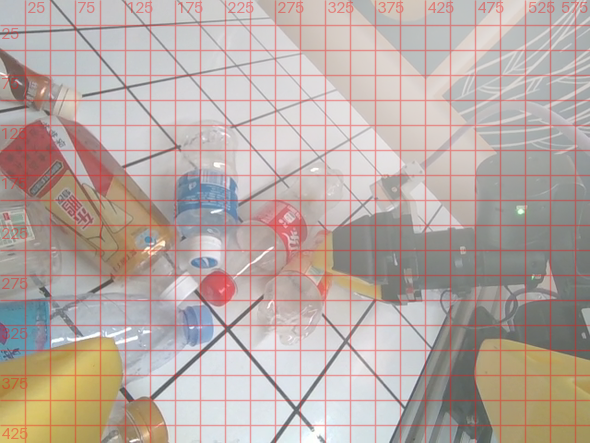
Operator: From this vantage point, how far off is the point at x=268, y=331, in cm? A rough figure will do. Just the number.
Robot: 37
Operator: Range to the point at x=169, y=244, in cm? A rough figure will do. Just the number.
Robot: 30
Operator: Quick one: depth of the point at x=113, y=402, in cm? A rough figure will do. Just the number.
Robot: 9
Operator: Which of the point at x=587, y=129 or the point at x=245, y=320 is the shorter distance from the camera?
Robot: point at x=245, y=320
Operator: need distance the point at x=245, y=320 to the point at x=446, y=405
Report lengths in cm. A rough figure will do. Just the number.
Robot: 27
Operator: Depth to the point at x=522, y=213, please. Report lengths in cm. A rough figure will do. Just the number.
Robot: 26
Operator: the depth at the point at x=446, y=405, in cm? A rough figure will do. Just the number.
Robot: 43
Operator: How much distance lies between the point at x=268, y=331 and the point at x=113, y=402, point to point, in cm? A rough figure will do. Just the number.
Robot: 29
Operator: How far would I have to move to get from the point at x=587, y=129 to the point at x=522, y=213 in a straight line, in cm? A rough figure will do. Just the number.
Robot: 45
